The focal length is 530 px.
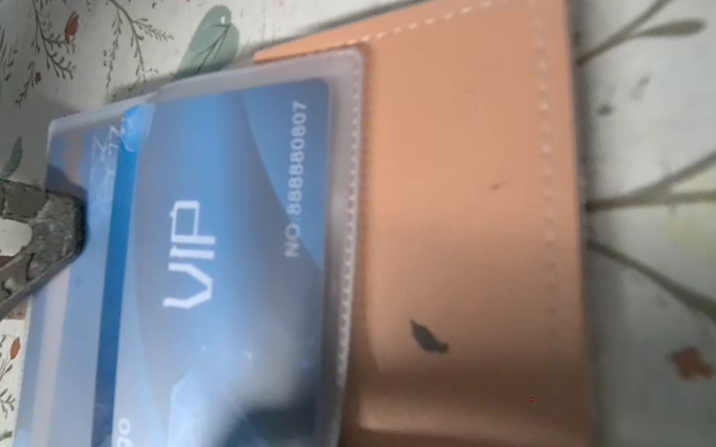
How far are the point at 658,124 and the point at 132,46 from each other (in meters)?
0.146

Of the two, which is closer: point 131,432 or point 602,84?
point 602,84

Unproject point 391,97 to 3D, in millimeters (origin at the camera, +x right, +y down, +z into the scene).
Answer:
(5, -21, 95)

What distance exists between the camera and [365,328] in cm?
9.3

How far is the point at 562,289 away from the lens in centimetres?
8.2

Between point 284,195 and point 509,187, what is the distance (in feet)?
0.123

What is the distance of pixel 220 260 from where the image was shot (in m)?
0.101

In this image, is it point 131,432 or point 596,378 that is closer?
point 596,378

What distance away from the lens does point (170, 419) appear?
0.103 meters

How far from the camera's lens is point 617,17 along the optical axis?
3.44 inches

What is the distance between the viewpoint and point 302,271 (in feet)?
0.311

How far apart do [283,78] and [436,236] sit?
0.040 meters

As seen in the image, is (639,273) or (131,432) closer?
(639,273)

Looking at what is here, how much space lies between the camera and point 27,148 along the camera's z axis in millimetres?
202

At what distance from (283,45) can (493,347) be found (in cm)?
7.2

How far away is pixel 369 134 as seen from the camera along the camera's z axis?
0.314 ft

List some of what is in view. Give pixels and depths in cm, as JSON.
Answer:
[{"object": "card holder", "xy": [462, 218], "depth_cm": 8.8}, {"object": "blue card", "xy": [224, 260], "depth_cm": 10.1}]

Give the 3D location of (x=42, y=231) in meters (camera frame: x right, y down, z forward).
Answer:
(-0.083, 0.002, 0.127)
